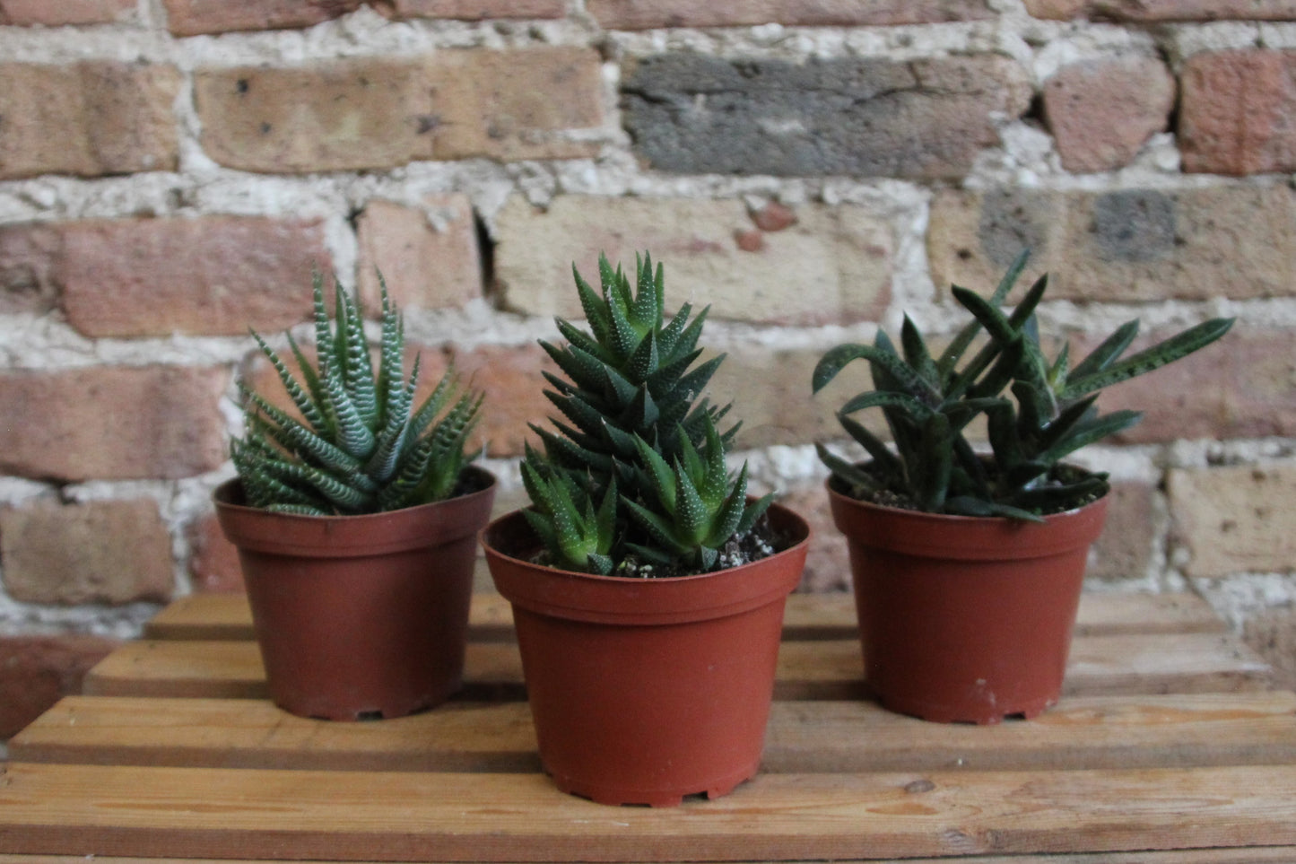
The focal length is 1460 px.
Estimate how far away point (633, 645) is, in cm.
47.7
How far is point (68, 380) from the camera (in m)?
0.657
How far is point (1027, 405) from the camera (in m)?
0.526
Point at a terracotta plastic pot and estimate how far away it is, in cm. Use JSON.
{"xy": [648, 667], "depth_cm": 47.9}
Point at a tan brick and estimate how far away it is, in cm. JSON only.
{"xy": [401, 109], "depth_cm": 64.7}
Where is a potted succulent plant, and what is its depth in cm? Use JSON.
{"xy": [641, 562], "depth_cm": 49.2}
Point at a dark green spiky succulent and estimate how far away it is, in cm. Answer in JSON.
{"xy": [1010, 419], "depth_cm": 52.7}
